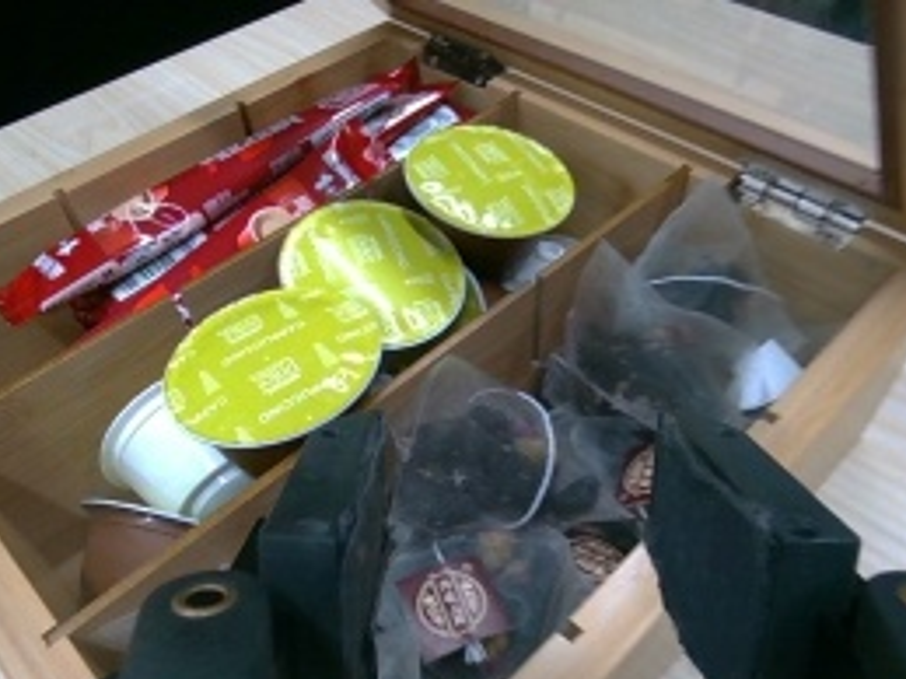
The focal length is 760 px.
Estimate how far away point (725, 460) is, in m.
0.08
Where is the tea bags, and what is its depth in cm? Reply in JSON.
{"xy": [501, 467], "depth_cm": 18.1}
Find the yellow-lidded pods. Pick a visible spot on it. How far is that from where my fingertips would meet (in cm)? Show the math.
Where the fingertips would meet: pixel (513, 463), depth: about 11.2 cm
Yellow-lidded pods: pixel (390, 288), depth: about 21.4 cm
Ahead = object depth - fingertip depth = 21.4 - 11.2 = 10.2 cm
Right of the fingertips: about -2.7 cm
Down from the fingertips: about -4.3 cm
Distance = sqrt(ahead^2 + right^2 + down^2) = sqrt(10.2^2 + (-2.7)^2 + (-4.3)^2) = 11.4 cm
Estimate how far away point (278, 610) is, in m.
0.07
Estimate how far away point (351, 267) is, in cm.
21.4
